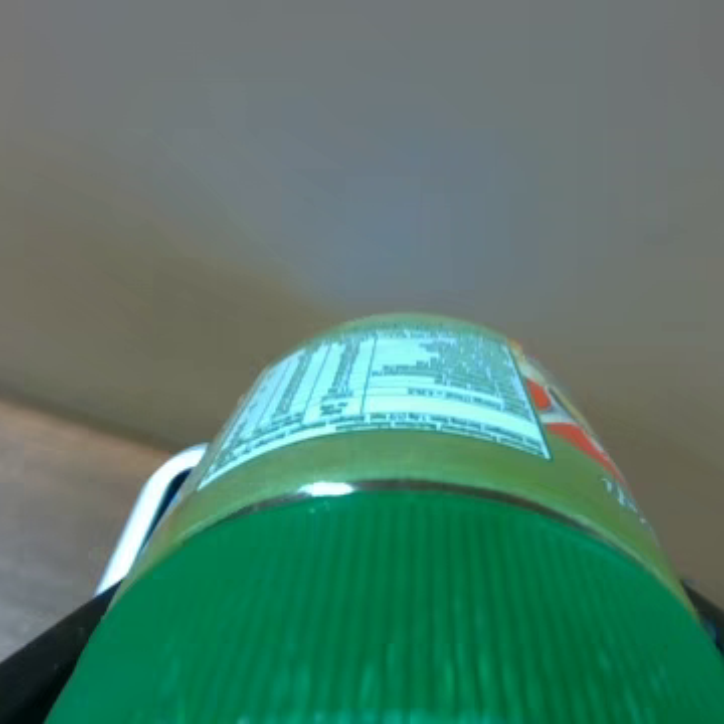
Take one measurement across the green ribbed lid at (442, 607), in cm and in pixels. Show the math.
Real size ≈ 5.9 cm
Edge pixels: (113, 607), (682, 607)
Size in the image = 682 − 113 = 569 px
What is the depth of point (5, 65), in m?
0.227
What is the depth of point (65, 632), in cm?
7.2
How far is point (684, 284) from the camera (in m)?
0.227
